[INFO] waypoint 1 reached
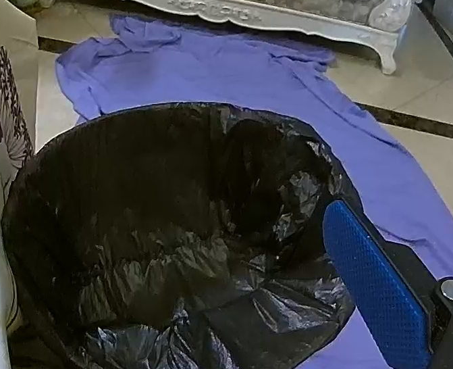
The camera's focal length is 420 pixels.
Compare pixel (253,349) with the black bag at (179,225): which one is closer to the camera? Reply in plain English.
That's pixel (253,349).
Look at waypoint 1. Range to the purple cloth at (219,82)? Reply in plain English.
1440mm or so.
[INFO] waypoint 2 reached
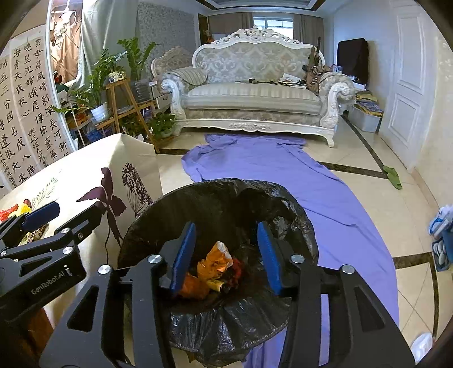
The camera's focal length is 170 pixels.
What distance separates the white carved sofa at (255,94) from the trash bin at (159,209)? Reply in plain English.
Close to 1399mm.
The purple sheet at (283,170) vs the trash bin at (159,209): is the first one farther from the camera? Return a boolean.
True
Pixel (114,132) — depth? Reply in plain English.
It's about 1350mm away.
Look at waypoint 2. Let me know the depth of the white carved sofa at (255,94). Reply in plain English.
It's roughly 1362mm from the lens.
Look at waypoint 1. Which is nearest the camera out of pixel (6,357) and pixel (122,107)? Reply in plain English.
Pixel (6,357) is in front.
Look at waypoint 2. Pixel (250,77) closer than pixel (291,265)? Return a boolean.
False
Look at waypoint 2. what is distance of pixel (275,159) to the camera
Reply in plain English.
Close to 1330mm.
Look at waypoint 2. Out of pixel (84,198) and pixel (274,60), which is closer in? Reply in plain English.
Pixel (84,198) is the nearer one.
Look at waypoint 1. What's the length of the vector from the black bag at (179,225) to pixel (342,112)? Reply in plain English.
It comes to 1119mm.
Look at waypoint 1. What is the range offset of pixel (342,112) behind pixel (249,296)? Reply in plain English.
Something like 1121mm.
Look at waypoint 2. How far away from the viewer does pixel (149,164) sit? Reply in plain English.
Approximately 482mm.
